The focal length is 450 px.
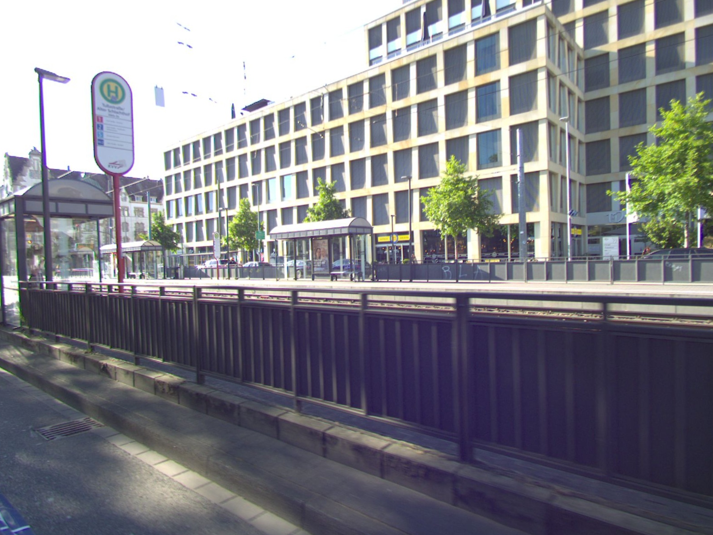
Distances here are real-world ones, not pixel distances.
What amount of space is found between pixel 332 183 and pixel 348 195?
2.79 metres

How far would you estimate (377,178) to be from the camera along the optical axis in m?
44.0

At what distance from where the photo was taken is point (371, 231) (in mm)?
21821

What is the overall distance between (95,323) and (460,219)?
2667 cm

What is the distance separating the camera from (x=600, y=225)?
137ft

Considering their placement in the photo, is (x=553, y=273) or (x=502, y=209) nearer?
(x=553, y=273)

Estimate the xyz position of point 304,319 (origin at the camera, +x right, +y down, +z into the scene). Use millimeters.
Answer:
(-952, 907, 8121)

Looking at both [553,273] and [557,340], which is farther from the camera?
[553,273]

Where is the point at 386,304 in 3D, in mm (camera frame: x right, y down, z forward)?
(1007, 1183, 15077)

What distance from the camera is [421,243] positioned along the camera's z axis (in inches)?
1620

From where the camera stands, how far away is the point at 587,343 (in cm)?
517

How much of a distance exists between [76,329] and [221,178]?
2258 inches

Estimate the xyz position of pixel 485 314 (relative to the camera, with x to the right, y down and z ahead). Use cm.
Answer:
(320, 115, 1135)

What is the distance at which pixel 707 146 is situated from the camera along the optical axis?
73.6 feet

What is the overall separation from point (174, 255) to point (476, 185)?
44.3 metres

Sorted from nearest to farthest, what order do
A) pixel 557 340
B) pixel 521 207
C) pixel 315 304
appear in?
pixel 557 340 < pixel 315 304 < pixel 521 207

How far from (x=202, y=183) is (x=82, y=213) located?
5748cm

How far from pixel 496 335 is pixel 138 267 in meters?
37.3

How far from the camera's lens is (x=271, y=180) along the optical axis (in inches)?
2123

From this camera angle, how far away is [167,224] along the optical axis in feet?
230

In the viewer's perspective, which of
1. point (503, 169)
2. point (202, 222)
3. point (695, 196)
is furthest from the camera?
point (202, 222)

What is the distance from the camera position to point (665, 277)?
1455 centimetres

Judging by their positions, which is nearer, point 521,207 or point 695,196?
point 695,196
